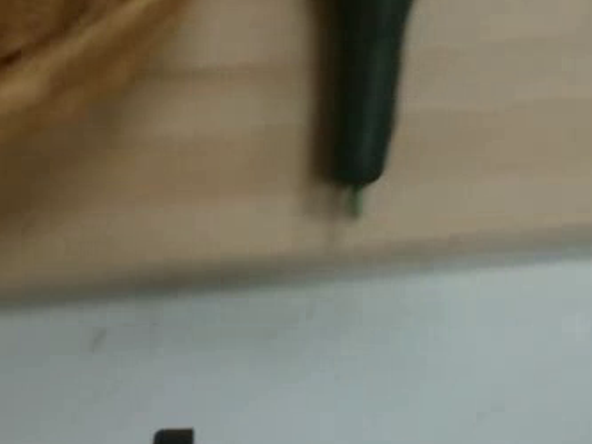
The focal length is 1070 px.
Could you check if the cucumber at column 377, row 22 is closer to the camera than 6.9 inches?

No.

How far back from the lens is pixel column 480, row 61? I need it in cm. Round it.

39 centimetres.

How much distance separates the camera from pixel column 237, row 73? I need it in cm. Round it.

39 centimetres.

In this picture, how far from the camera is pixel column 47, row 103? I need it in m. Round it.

0.32 metres.

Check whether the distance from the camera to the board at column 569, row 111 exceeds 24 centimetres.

Yes.

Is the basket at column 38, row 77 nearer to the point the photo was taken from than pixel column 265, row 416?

Yes.

